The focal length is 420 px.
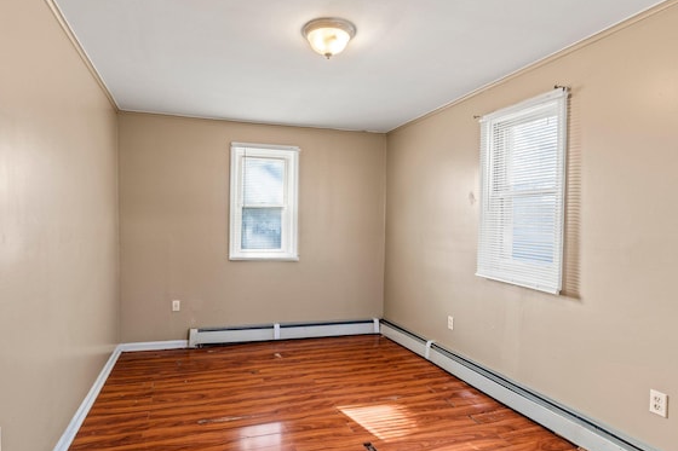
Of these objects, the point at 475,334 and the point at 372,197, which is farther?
the point at 372,197

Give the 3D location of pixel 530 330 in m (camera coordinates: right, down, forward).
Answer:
(1.35, 0.74, 2.97)

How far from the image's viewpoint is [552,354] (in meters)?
2.78

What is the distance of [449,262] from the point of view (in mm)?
3935

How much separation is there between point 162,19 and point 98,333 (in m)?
2.38

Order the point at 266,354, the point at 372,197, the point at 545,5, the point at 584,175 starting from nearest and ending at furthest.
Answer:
1. the point at 545,5
2. the point at 584,175
3. the point at 266,354
4. the point at 372,197

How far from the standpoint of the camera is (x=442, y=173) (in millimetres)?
4041

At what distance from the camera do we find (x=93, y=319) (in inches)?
123

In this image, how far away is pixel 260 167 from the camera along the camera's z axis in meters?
4.76

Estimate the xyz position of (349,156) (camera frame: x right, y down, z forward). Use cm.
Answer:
(12, -82, 506)

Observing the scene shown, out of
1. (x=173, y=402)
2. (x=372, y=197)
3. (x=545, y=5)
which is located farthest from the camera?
(x=372, y=197)

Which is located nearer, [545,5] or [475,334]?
[545,5]

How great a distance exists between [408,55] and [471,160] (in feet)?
3.99

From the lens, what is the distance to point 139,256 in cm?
432

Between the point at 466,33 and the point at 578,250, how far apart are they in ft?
4.86

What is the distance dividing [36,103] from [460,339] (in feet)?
11.2

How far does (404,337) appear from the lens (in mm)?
4517

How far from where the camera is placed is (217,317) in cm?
458

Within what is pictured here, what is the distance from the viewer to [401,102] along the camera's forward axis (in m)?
3.87

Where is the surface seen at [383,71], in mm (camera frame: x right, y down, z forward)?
(324, -1123, 3107)

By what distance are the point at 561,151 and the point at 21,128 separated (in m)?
2.91

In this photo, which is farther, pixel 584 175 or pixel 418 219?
pixel 418 219

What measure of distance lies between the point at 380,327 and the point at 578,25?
12.0 ft
